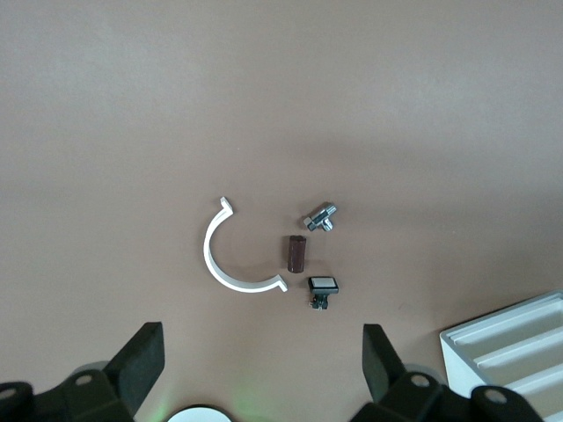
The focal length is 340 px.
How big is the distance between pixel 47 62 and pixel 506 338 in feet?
2.984

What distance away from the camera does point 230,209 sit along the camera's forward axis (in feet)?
1.832

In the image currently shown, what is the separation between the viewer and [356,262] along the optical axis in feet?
2.084

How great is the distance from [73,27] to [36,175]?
0.223 m

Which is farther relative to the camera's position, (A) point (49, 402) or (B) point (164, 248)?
(B) point (164, 248)

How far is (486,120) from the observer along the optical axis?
58.3 centimetres

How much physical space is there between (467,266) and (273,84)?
20.04 inches

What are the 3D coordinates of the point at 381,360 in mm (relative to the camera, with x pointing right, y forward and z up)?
(35, 122, -52)

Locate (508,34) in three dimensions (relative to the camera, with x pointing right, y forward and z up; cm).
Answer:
(36.1, 54.4, 29.0)

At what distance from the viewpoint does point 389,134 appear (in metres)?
0.569

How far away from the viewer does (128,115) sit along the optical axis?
20.03 inches

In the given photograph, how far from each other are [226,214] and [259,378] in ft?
1.180

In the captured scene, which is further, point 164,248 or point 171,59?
point 164,248

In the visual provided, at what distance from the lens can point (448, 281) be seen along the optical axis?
26.63 inches

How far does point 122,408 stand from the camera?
8.5 cm

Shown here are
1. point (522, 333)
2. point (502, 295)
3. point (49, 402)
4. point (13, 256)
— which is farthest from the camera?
point (502, 295)

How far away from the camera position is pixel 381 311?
67.7 cm

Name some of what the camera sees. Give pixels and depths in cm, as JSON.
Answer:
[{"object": "cabinet", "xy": [518, 351], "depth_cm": 62.2}]
